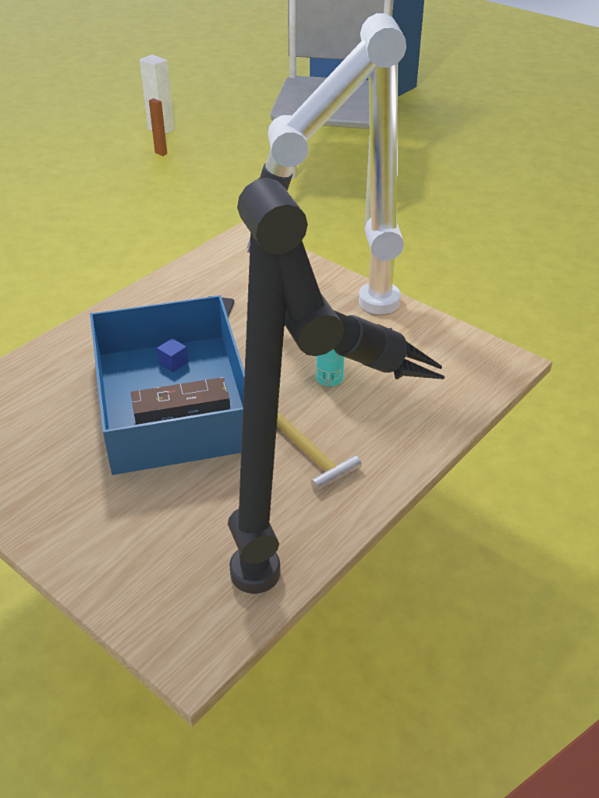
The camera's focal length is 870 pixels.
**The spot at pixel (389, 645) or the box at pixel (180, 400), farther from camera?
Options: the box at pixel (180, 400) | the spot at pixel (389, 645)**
the spot at pixel (389, 645)

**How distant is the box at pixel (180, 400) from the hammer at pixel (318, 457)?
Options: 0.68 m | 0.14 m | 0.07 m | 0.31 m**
0.31 m

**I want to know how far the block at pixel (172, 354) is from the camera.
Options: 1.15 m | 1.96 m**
1.96 m

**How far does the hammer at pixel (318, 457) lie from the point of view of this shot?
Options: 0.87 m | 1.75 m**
1.75 m

